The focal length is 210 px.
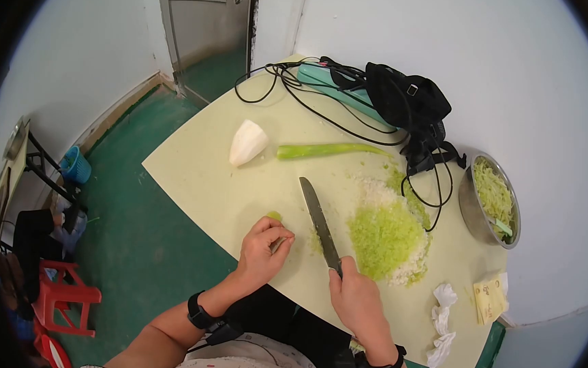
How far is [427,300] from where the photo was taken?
0.321 metres

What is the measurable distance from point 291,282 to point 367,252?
145mm

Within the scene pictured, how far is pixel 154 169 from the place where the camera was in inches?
14.54

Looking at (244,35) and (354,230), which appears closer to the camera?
(354,230)

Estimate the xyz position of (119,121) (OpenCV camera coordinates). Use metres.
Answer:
(-1.437, -0.523, 1.210)

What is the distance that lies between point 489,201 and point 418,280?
31.1cm

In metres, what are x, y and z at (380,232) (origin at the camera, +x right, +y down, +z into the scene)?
(0.157, 0.087, 0.351)

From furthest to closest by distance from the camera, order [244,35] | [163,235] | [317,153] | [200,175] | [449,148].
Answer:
[163,235] > [244,35] > [449,148] > [317,153] > [200,175]

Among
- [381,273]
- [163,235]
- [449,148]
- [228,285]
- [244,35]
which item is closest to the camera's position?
[228,285]

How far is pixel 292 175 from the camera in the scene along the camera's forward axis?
0.408 meters

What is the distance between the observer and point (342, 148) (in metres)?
0.436

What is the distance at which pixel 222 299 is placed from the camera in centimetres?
26.7

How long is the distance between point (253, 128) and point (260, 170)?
0.083 metres

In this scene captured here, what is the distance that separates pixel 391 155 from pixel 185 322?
1.819 feet

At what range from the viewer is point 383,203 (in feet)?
1.203

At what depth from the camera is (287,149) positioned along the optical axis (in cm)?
40.3

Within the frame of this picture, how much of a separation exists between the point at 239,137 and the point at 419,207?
0.404m

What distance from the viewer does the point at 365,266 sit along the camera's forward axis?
33.9 centimetres

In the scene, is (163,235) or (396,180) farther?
(163,235)

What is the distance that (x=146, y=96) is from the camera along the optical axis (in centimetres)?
135.8

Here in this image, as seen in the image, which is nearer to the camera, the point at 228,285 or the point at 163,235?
the point at 228,285

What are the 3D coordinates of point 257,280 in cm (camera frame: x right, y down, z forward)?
(-5.3, 13.8, 27.5)

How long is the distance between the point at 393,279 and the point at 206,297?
0.329m
